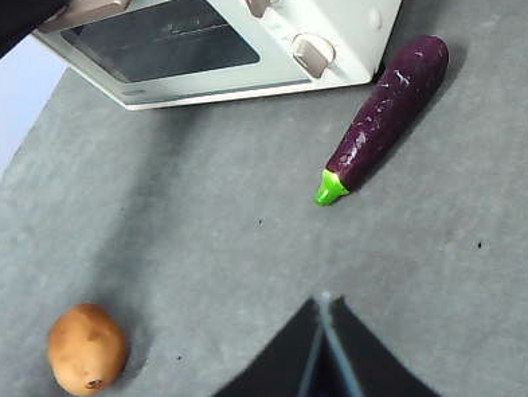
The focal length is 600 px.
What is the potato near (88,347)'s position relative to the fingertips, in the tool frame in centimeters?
20.4 centimeters left, then 23.6 centimeters down, then 31.9 centimeters forward.
